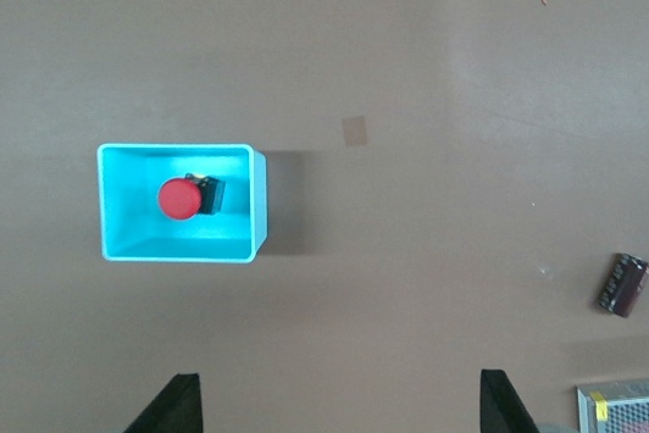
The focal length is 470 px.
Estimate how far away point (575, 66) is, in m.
0.477
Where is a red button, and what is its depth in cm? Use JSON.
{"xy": [178, 195], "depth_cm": 42.1}
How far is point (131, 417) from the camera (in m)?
0.526
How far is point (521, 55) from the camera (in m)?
0.477
